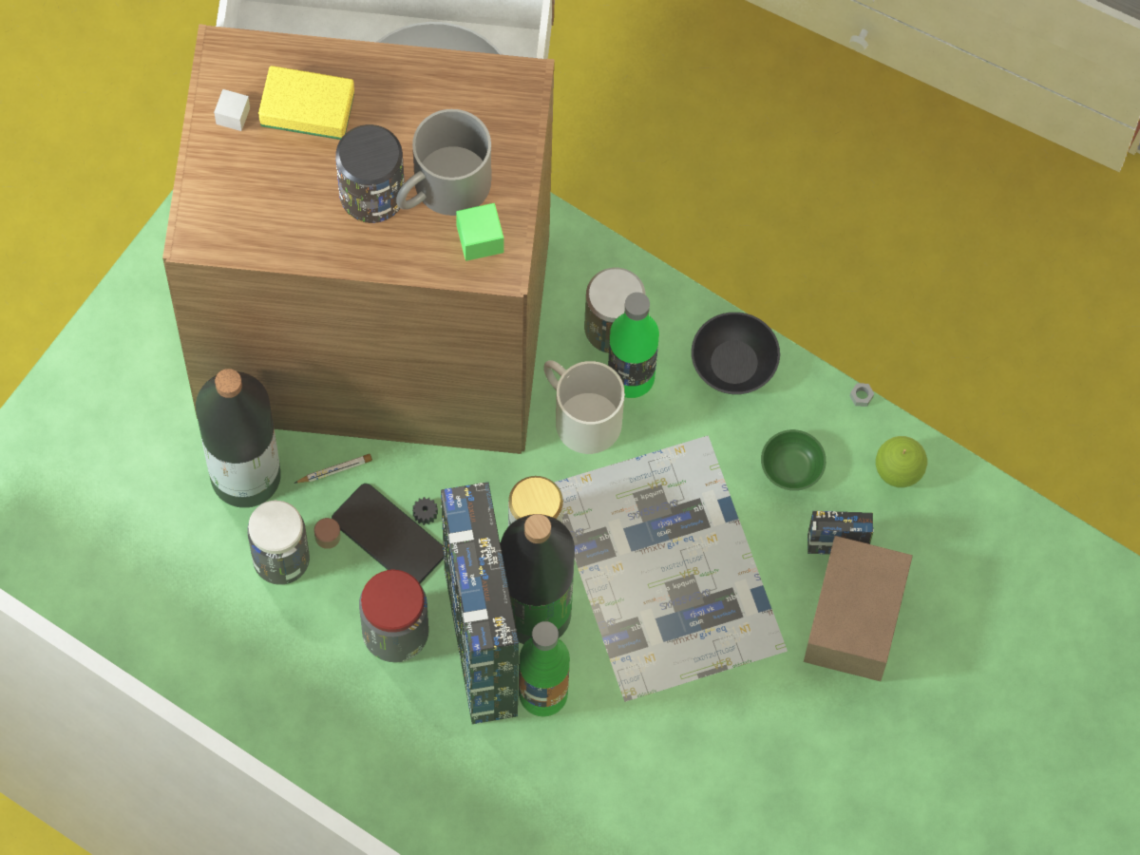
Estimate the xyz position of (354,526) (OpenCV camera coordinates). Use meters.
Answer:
(-0.265, 0.122, 4.550)

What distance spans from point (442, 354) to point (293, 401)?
0.272m

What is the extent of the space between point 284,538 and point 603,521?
41.1 centimetres

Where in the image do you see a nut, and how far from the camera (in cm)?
[864,389], 462.8 cm

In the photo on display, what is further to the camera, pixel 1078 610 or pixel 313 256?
pixel 1078 610

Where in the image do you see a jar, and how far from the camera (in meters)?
[393, 616], 4.384 meters

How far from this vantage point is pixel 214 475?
14.757 ft

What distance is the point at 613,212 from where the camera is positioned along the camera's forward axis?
559.2 cm

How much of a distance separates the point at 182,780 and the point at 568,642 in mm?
503

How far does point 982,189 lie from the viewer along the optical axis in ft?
18.424

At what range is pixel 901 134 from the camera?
5.647 meters

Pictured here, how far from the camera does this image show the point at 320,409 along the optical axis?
452.5cm

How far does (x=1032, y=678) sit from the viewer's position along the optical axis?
4.502 metres

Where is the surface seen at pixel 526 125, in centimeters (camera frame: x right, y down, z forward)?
(-4.9, -34.4, 421.5)

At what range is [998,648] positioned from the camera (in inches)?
177.76

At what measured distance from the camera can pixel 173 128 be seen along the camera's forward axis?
18.472 ft

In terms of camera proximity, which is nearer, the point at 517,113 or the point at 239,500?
the point at 517,113

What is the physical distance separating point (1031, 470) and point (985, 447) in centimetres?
7.5
